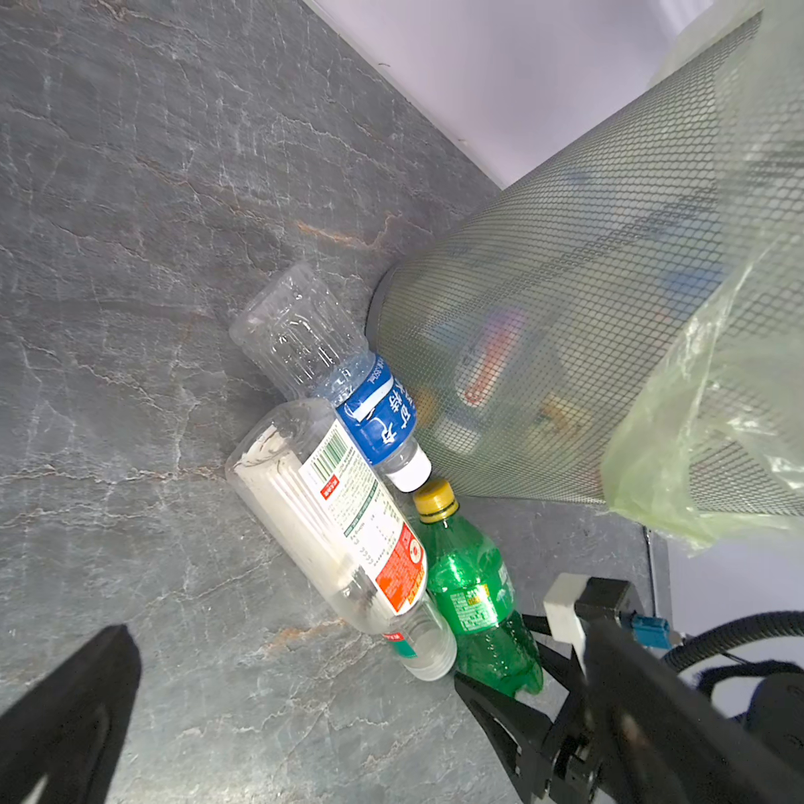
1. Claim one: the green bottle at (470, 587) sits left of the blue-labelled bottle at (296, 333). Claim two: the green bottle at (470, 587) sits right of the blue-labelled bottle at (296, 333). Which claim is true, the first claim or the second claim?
The second claim.
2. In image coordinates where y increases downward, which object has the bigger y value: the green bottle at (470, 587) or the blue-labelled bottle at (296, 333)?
The green bottle.
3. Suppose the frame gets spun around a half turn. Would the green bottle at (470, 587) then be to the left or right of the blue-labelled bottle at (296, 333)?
Left.
